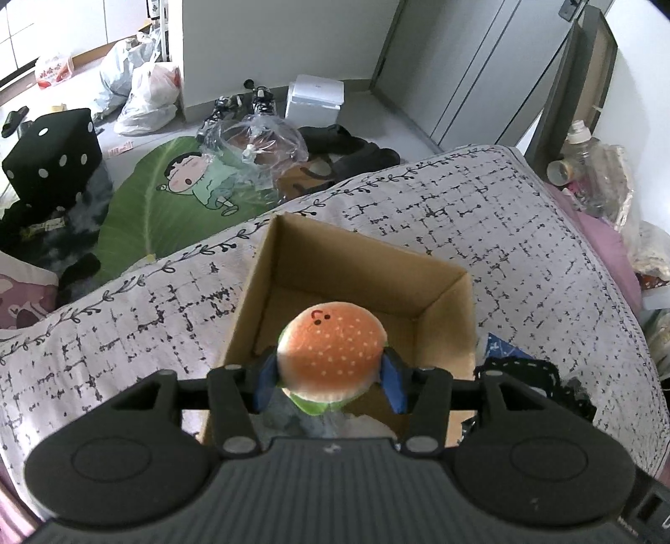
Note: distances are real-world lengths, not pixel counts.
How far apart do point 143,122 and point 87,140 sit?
0.247 meters

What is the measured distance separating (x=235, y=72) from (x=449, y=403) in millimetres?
1237

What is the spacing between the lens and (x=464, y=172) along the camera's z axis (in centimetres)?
41.2

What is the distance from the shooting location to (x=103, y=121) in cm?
89.8

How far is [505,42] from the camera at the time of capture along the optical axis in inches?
27.94

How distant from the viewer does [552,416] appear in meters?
0.059

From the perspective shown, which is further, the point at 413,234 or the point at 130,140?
the point at 130,140

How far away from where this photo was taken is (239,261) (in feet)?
0.922

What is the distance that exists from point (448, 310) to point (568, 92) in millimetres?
609

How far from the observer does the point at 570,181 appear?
0.557 meters

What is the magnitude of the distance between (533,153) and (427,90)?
2.549ft

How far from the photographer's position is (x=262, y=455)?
5.6 cm

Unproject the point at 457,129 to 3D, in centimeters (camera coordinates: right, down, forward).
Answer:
(51.1, -60.5, 108.3)

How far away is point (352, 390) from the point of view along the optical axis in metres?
0.123

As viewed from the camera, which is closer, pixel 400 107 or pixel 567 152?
pixel 567 152

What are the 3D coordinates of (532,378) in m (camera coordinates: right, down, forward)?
(0.095, 0.046, 0.120)

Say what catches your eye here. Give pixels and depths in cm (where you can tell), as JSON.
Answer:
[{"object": "green leaf mat", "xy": [167, 209], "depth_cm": 80.1}, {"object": "patterned bed cover", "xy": [502, 234], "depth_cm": 37.5}, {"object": "open cardboard box", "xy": [364, 247], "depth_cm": 22.0}, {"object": "black dice cube", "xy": [54, 155]}, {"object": "burger plush", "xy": [332, 351], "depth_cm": 12.2}, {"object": "fabric", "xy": [519, 368], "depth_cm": 12.7}]

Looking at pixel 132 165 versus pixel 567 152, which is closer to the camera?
pixel 567 152
